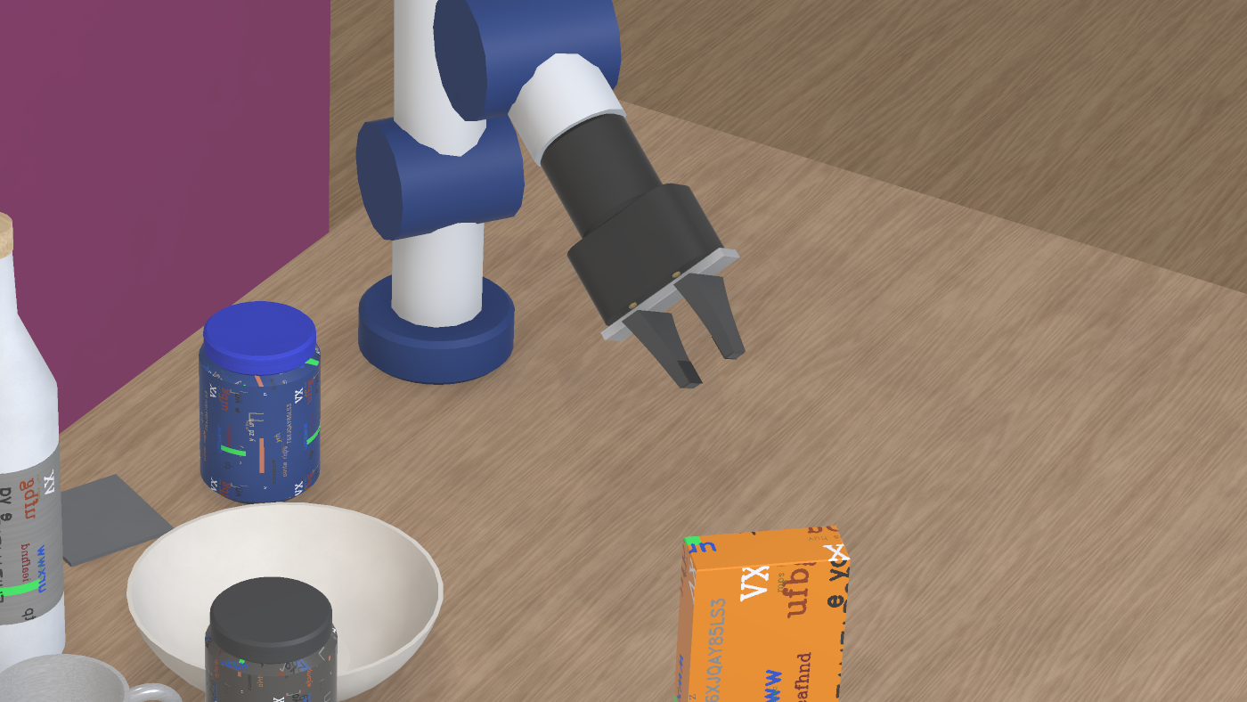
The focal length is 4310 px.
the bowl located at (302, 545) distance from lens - 2.73 m
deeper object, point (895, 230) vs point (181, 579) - Point (895, 230)
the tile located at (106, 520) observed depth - 2.80 m
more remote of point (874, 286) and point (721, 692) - Point (874, 286)
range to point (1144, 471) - 2.91 m
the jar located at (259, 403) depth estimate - 2.78 m
